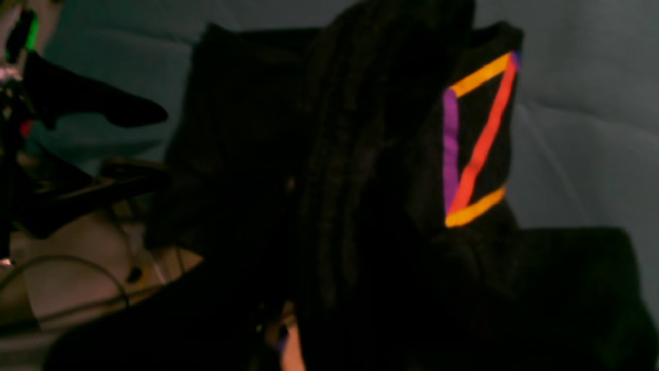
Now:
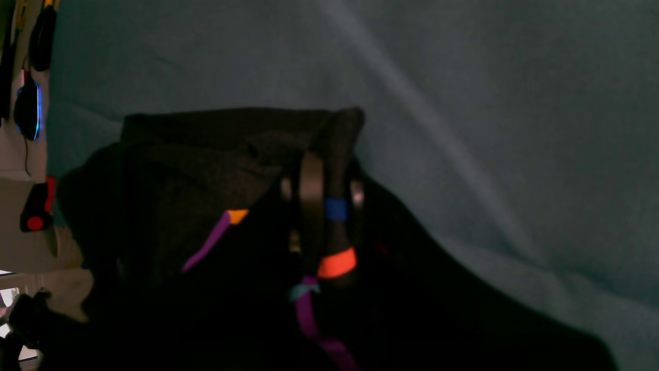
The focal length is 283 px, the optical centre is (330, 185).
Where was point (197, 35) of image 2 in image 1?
out of view
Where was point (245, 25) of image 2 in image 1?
out of view
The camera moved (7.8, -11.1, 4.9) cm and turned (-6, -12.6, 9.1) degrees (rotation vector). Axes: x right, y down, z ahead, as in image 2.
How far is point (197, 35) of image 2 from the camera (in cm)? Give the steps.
Same point in image 1: out of view, so can't triangulate
Depth ~ 21.5 cm
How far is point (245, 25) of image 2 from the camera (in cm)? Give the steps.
Same point in image 1: out of view, so can't triangulate
Depth ~ 18.6 cm
